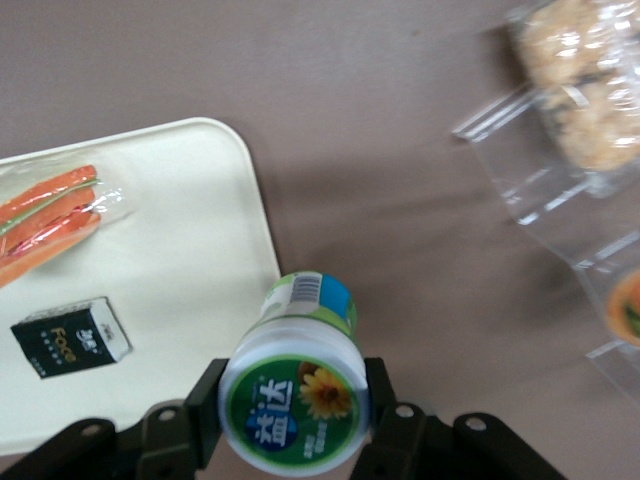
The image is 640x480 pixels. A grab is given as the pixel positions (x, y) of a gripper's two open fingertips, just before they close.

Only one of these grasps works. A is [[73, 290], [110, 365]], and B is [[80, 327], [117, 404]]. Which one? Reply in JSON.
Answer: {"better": "A", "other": "finger_hits_object"}

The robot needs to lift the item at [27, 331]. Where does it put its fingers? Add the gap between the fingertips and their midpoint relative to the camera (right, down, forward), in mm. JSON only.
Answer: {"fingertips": [[52, 291], [91, 373]], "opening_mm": 84, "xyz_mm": [-221, 82, 334]}

